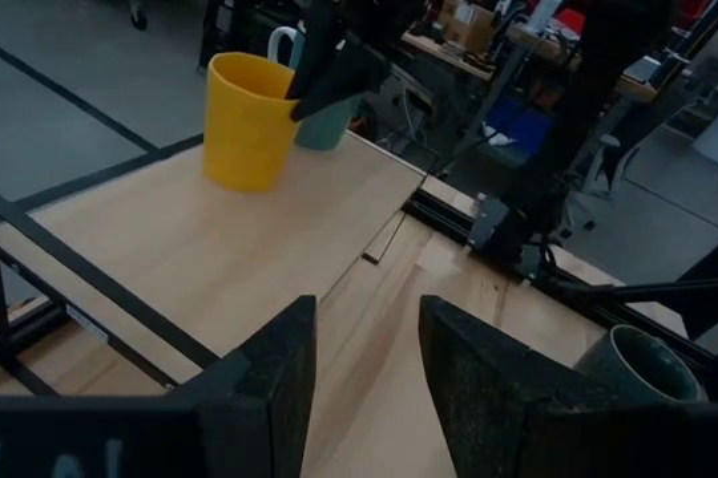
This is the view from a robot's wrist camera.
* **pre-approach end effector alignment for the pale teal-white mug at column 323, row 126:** left by 0.9 in, up by 0.5 in
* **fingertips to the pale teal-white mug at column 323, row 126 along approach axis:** 15.9 in
